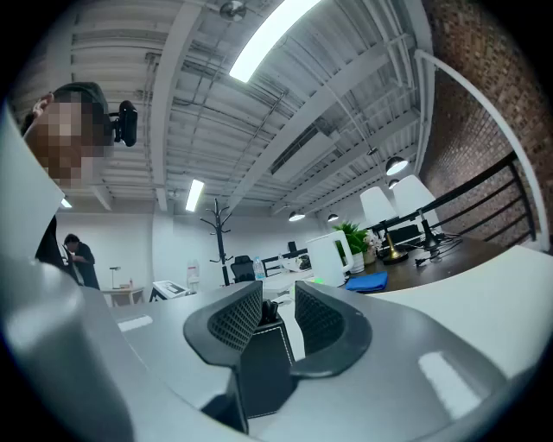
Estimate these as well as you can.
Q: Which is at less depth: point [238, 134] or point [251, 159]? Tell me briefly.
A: Measured from the camera, the closer of point [238, 134] and point [251, 159] is point [238, 134].
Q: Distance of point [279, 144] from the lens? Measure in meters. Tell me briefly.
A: The distance from the camera to point [279, 144] is 2.28m.
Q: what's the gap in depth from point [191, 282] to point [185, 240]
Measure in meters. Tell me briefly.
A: In this image, point [185, 240] is behind point [191, 282] by roughly 0.47m.
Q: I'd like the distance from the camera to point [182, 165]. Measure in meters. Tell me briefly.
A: In this image, the depth of point [182, 165] is roughly 2.31m.
